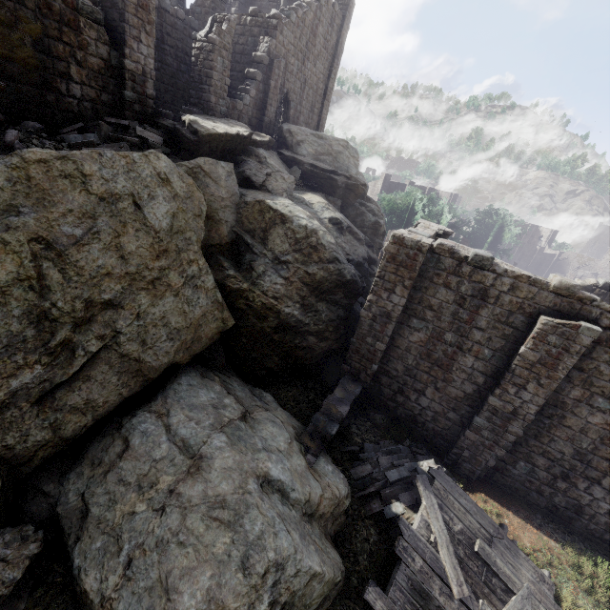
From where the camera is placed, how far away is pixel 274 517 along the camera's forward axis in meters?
6.22

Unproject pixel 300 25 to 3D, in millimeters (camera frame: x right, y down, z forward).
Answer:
(-280, -18243, 19891)

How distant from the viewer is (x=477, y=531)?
831 cm

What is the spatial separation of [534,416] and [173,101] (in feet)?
80.7

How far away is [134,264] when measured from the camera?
26.9 ft

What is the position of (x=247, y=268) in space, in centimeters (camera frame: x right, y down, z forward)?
(-216, -138, 1143)

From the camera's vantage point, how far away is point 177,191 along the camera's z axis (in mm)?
9211

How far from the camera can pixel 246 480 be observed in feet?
22.3

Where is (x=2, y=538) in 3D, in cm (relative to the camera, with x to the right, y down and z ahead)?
(-548, 422, 552)

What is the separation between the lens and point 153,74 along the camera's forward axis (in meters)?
12.1

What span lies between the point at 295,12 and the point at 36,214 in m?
21.2

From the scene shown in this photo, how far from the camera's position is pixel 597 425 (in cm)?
937

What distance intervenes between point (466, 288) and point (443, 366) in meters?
2.99

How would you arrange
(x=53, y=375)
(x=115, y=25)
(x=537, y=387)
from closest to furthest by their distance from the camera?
1. (x=53, y=375)
2. (x=537, y=387)
3. (x=115, y=25)

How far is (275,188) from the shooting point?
13.5 meters

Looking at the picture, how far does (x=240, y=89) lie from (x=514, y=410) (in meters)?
20.9

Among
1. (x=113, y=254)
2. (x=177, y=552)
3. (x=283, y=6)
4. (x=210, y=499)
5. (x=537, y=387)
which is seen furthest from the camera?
(x=283, y=6)

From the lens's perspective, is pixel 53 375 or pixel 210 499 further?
pixel 53 375

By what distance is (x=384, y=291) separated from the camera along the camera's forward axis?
11.0 metres

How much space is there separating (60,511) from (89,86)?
12.9 metres

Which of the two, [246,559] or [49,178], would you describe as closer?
[246,559]

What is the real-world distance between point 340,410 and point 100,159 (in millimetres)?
10166

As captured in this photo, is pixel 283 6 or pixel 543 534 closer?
pixel 543 534
